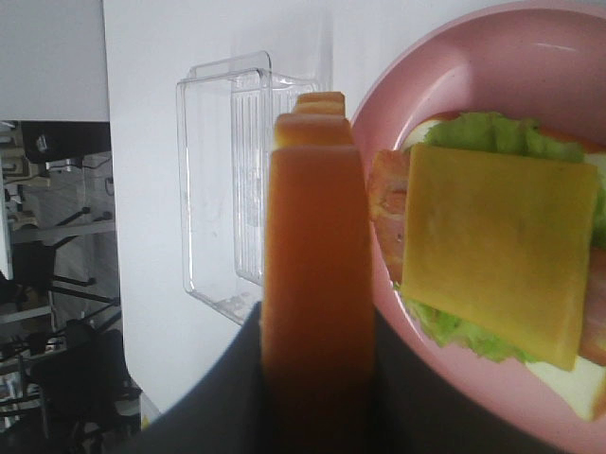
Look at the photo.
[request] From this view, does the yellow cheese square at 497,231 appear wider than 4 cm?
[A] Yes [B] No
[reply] [A]
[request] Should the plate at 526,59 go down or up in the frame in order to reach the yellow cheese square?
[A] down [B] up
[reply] [A]
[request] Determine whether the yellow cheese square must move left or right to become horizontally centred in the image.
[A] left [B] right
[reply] [A]
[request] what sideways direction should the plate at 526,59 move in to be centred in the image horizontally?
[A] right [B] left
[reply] [B]
